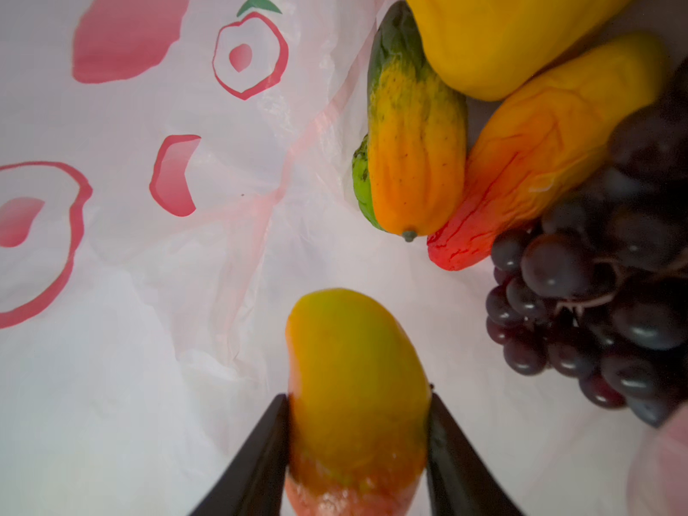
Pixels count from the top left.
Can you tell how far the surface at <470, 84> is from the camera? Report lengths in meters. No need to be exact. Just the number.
0.10

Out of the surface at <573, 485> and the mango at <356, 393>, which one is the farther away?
surface at <573, 485>

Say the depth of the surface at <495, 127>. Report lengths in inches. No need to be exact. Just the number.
4

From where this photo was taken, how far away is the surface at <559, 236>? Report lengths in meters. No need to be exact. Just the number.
0.09

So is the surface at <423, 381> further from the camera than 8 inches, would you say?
no

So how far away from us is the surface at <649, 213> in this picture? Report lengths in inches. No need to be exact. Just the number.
3

